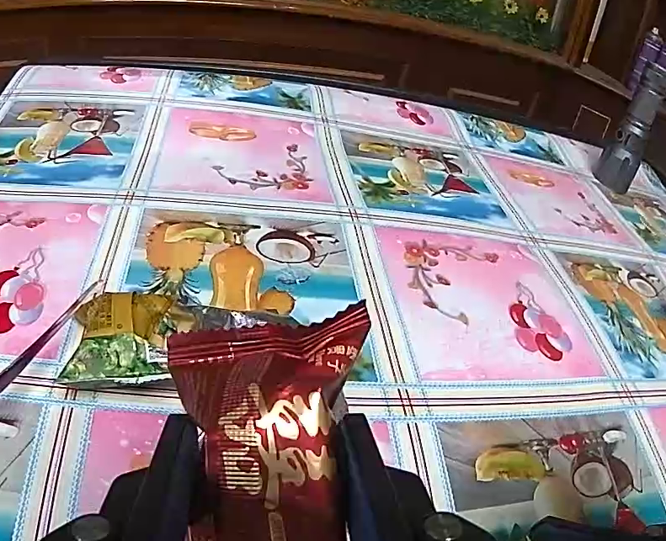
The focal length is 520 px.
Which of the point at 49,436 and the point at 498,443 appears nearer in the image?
the point at 49,436

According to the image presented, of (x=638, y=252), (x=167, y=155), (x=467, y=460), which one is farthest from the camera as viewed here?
(x=638, y=252)

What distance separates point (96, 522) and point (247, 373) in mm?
47

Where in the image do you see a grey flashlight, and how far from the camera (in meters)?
(628, 146), 0.496 meters

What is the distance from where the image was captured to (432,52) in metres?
1.221

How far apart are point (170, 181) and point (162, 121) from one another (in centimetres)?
9.3

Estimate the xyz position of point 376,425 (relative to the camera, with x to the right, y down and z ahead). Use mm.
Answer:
(20, 66, 216)

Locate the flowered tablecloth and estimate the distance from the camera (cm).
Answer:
(477,306), 29.8 cm

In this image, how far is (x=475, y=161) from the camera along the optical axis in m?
0.471

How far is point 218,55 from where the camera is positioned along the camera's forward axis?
1105mm

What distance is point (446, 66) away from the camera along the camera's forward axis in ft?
4.119

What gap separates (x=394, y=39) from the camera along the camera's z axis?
1.181m

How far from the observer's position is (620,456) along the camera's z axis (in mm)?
228

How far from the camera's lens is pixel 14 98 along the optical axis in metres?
0.383

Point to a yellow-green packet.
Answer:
[117,337]

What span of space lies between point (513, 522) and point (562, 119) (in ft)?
4.816

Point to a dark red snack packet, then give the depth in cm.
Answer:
(269, 435), 9.9 cm

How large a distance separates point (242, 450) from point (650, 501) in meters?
0.228

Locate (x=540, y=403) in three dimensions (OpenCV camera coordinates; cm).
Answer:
(10.9, 6.7, 24.7)

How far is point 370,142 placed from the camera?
1.474 feet

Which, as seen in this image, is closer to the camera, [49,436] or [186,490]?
[186,490]
